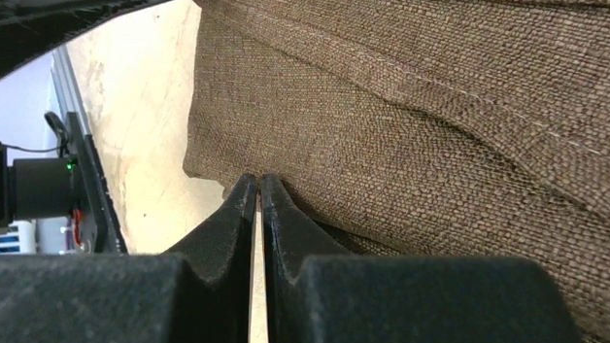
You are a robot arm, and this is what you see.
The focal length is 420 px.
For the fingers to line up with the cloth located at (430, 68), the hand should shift 4.3 cm right.
